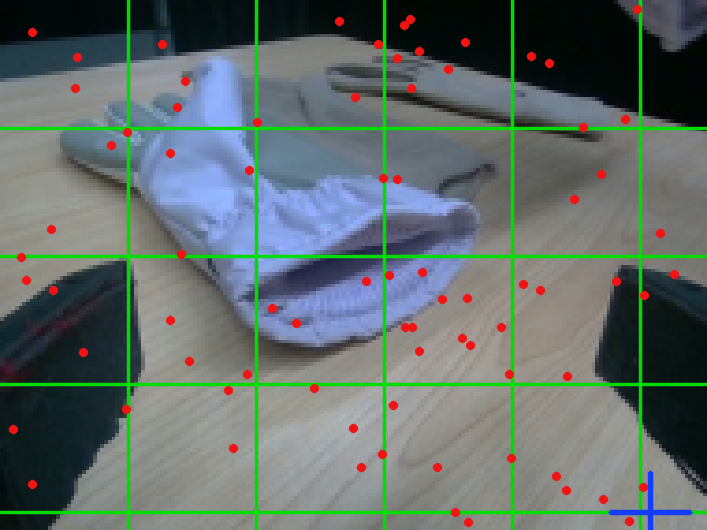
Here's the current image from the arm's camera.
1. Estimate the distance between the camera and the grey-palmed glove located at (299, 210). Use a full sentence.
The range from the camera to the grey-palmed glove located at (299, 210) is 19.2cm.
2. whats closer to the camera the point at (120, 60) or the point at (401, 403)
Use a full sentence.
For the point at (120, 60) versus the point at (401, 403), closer to the camera is the point at (401, 403).
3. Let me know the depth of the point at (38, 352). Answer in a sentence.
The camera's distance to the point at (38, 352) comes out to 5.8cm.
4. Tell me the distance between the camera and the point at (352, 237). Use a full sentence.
Looking through the camera, the point at (352, 237) is about 16.8cm away.
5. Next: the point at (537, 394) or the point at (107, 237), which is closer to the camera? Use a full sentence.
Of the point at (537, 394) and the point at (107, 237), the lower depth value goes to the point at (537, 394).
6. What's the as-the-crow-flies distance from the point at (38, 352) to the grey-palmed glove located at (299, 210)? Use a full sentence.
Taking depth into account, the point at (38, 352) and the grey-palmed glove located at (299, 210) are 13.9cm apart.
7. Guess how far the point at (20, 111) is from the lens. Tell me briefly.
The point at (20, 111) appears at a camera distance of 35.1cm.
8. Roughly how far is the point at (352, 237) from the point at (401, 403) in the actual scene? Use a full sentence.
The estimated distance from the point at (401, 403) to the point at (352, 237) is 5.8cm.
